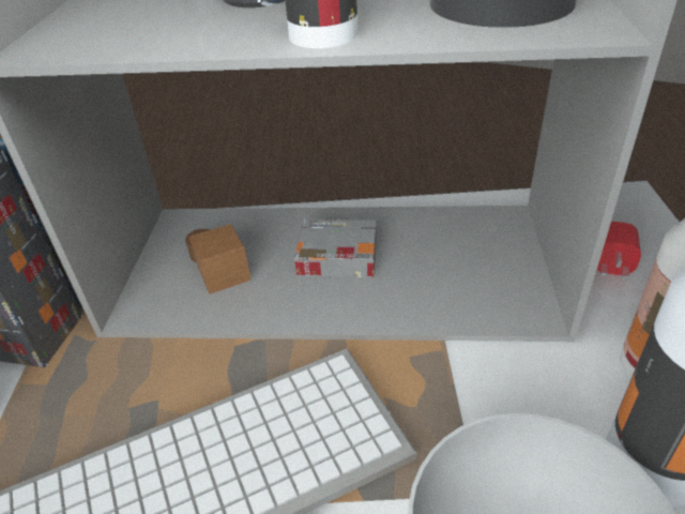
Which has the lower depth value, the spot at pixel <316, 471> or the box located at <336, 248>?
the spot at pixel <316, 471>
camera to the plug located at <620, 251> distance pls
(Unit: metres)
roughly 0.642 m
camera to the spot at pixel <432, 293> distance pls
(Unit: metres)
roughly 0.642 m
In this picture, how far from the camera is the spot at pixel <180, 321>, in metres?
roughly 0.630 m
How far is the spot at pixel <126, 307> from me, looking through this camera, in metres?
roughly 0.651 m
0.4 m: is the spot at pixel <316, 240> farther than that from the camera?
yes
